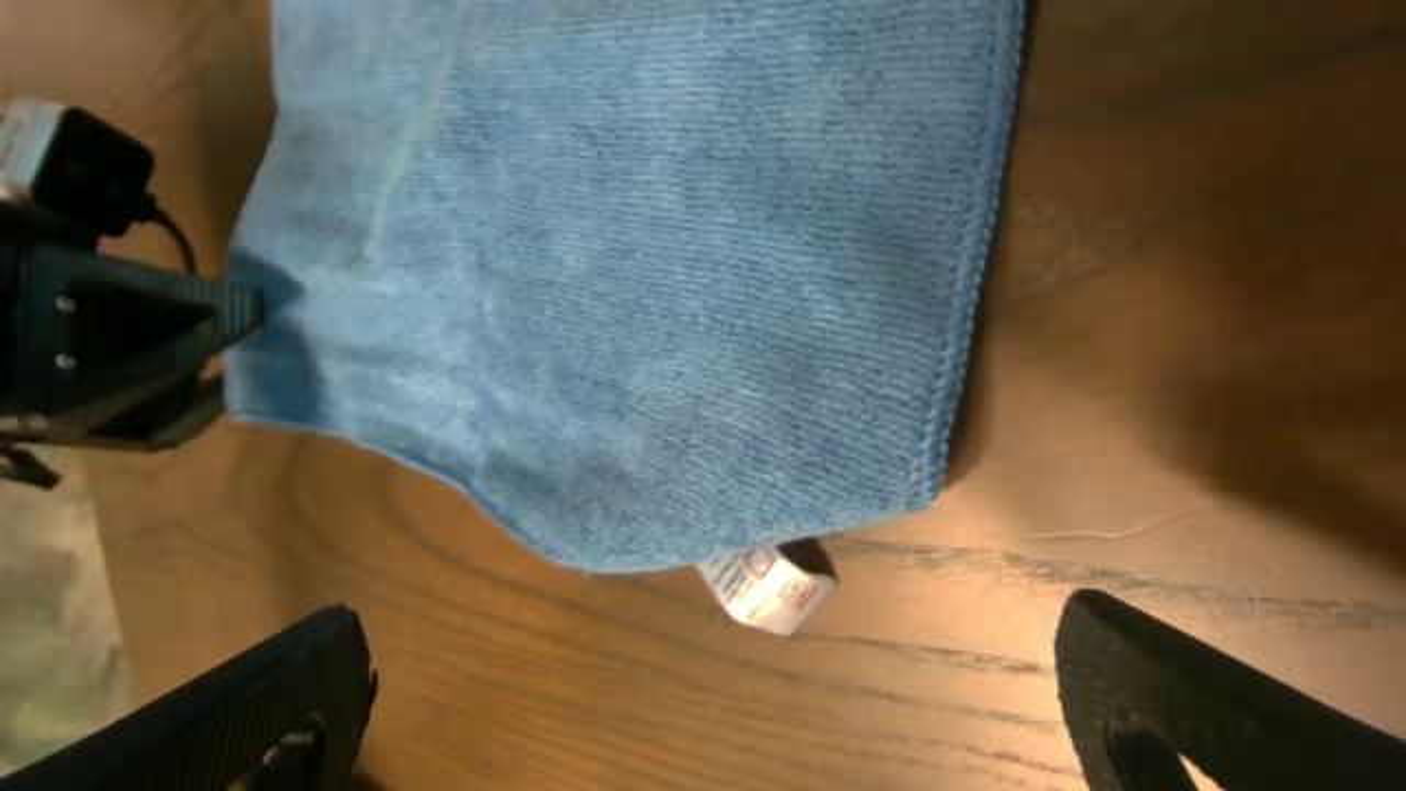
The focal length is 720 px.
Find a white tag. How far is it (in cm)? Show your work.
Location: (763, 587)
Edges: (720, 603), (836, 577)
Apparent size = √((836 - 720)² + (603 - 577)²) = 119 px
Real size ≈ 2.8 cm
Distance = focal length · real size / apparent size = 720 · 2.8 / 119 = 16.9 cm
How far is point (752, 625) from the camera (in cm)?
17.5
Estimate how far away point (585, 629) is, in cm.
21.9
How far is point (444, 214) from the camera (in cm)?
21.2
